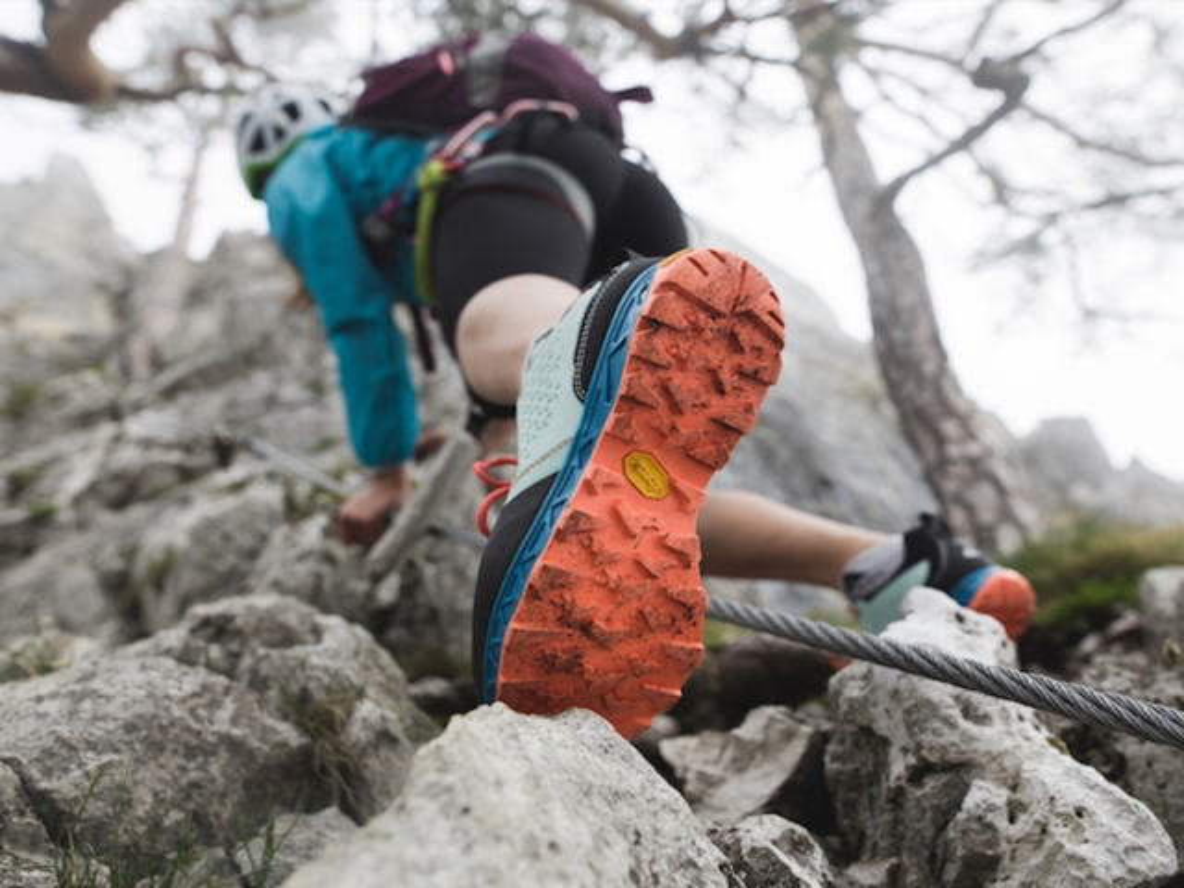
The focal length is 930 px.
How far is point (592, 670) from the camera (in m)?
0.83
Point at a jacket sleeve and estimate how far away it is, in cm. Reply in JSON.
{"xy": [348, 306], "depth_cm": 145.3}
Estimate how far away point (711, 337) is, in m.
0.87
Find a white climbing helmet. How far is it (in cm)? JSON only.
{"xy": [276, 128], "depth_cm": 160.2}
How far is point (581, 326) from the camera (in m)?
0.89
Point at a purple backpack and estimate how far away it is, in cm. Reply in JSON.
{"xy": [483, 86], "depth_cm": 135.5}
